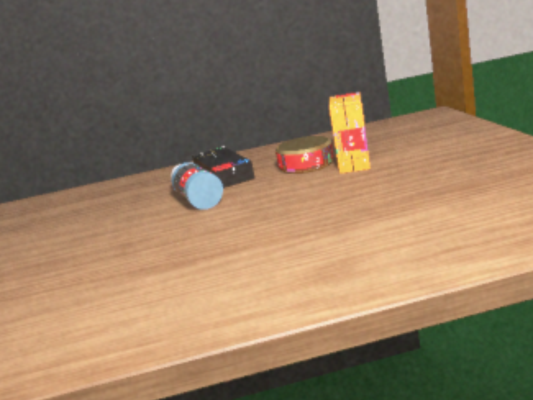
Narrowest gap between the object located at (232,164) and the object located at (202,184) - 1.4 centimeters
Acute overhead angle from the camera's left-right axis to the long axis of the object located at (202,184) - 66°
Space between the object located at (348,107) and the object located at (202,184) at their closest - 16.5 centimeters
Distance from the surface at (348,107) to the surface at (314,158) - 9.6 centimeters
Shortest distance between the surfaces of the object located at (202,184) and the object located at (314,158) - 10.9 centimeters
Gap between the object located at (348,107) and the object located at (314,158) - 0.9 centimeters
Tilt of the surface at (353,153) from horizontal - 90°
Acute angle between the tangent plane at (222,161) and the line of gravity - 89°
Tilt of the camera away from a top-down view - 71°
